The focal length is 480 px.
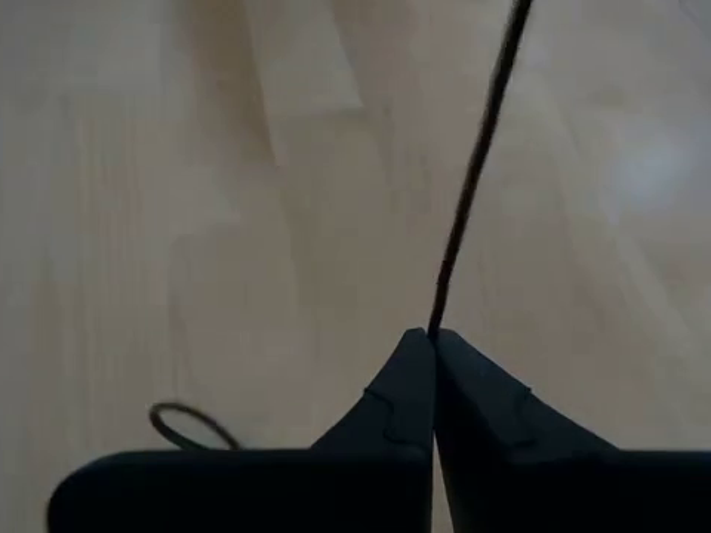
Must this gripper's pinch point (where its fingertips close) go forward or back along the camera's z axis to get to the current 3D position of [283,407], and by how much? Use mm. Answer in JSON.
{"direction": "forward", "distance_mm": 42}

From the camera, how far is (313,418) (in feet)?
0.486

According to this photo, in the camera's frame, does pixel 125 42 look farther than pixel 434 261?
Yes

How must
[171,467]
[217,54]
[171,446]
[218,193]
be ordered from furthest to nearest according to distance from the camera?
[217,54] → [218,193] → [171,446] → [171,467]

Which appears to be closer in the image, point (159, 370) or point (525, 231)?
point (159, 370)

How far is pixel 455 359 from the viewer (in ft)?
0.287

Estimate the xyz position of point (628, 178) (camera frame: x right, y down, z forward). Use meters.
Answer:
(0.116, -0.037, 0.196)

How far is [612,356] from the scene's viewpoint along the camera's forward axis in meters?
0.156

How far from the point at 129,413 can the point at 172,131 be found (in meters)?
0.120

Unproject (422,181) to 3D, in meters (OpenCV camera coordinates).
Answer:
(0.028, -0.035, 0.196)

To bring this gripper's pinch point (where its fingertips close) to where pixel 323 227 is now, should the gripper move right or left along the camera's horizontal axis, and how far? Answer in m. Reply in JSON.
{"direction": "left", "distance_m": 0.029}

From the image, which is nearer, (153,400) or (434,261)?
(153,400)

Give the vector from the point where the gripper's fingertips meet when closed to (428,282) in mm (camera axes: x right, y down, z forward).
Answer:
(9, -13, 63)

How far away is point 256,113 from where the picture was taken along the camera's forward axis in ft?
0.709

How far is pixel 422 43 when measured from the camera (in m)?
0.242

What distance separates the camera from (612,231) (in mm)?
182

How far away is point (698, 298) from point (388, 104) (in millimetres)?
149

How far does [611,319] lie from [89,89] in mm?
239

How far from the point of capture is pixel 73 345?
161 mm

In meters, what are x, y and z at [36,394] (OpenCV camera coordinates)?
(-0.098, 0.039, 0.153)

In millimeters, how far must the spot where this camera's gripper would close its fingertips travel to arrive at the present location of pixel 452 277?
68

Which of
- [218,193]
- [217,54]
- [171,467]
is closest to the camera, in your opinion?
[171,467]

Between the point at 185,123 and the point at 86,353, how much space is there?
105mm

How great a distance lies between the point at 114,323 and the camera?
0.541 ft

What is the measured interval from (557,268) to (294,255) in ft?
0.320

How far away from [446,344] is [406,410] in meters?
0.031

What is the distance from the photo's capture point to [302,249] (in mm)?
179
